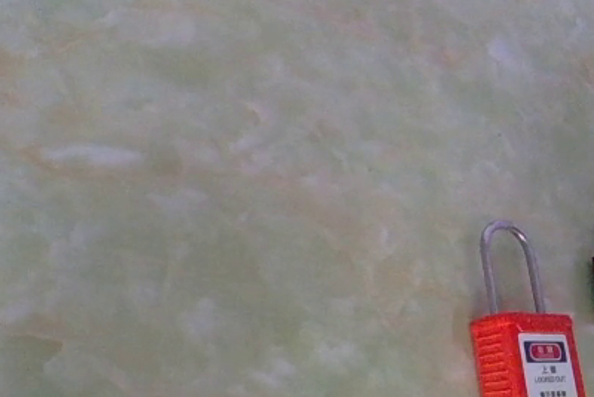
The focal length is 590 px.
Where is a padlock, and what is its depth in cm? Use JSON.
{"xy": [530, 373], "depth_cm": 21.9}
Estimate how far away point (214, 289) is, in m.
0.193
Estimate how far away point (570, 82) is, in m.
0.326
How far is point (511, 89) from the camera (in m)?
0.299
